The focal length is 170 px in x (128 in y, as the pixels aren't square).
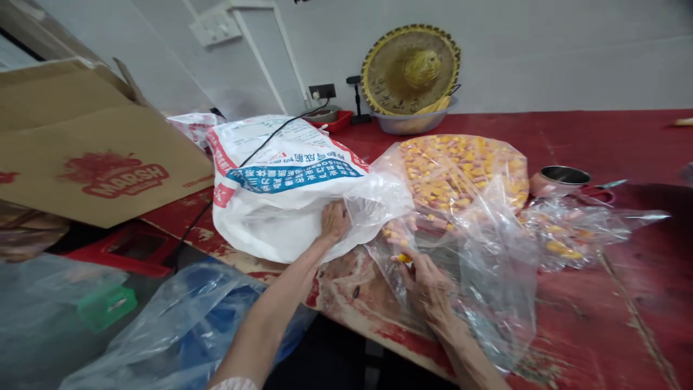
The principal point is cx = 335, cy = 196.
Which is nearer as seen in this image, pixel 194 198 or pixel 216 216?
pixel 216 216

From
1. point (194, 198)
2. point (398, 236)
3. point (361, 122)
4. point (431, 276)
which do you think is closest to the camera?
point (431, 276)

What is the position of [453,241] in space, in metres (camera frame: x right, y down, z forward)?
(0.265, 0.134, 0.377)

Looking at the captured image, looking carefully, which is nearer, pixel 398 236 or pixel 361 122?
pixel 398 236

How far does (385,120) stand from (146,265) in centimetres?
204.4

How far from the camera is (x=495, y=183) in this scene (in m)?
0.398

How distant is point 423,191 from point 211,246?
0.660 meters

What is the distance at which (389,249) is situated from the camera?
39.5cm

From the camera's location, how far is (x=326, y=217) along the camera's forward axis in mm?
445

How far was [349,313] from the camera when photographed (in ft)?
1.051

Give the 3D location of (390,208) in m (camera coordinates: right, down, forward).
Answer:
(0.133, 0.038, 0.401)

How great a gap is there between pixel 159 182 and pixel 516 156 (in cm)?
117.6

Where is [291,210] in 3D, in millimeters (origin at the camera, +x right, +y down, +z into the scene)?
(-132, 56, 509)

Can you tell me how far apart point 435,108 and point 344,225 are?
0.799 meters

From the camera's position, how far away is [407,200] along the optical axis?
409 mm

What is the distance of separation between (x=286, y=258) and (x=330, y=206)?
0.648 ft

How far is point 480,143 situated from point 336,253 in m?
0.556

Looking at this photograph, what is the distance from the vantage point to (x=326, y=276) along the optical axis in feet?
1.240

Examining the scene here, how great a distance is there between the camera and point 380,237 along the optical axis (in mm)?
414

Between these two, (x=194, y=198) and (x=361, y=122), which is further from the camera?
(x=361, y=122)

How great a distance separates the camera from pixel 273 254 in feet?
1.272

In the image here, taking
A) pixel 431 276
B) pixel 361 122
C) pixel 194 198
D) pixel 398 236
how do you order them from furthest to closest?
pixel 361 122
pixel 194 198
pixel 398 236
pixel 431 276

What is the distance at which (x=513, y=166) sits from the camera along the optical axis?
0.431 meters
